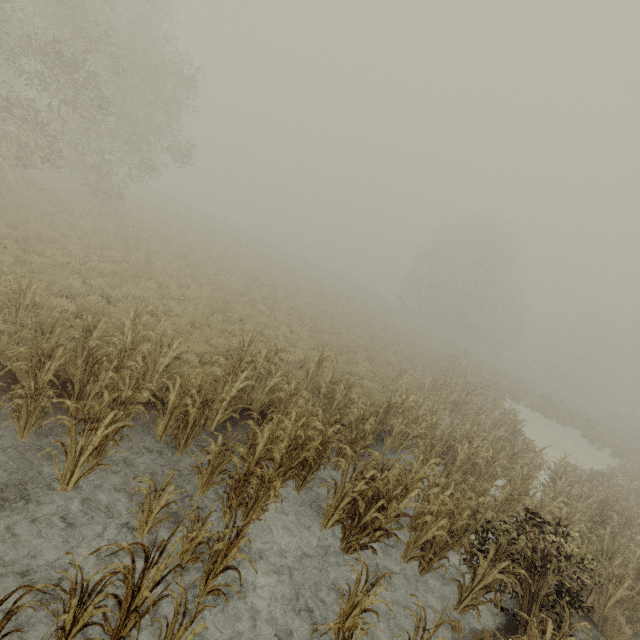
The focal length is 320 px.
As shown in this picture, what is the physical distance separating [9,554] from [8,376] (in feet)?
11.5

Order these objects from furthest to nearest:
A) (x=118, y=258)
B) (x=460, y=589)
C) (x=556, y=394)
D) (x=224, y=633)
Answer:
(x=556, y=394) → (x=118, y=258) → (x=460, y=589) → (x=224, y=633)

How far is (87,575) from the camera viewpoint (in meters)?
4.07

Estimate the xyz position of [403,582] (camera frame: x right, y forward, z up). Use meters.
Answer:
(1.61, 6.15, -5.05)

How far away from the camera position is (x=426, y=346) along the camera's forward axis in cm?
3203

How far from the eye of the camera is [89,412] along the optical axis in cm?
621

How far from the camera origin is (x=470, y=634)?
5.77 metres

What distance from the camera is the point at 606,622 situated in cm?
708

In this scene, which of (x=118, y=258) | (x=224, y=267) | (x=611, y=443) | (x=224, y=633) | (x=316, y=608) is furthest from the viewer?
(x=611, y=443)

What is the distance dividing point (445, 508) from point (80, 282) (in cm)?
1194

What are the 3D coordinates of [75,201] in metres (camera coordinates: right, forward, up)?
(-13.93, 18.23, 6.75)

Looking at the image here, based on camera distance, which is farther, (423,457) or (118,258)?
(118,258)

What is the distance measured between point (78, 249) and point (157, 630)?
520 inches

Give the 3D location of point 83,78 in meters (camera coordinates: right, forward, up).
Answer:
(-9.69, 13.12, 9.90)

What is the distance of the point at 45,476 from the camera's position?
4855 millimetres

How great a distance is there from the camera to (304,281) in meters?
33.8

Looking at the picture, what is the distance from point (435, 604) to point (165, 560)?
17.8 ft

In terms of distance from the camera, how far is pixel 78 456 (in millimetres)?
4555

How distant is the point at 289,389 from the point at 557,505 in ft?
30.8

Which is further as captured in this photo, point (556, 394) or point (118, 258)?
point (556, 394)

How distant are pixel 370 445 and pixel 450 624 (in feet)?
15.5

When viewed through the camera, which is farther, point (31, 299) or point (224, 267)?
point (224, 267)
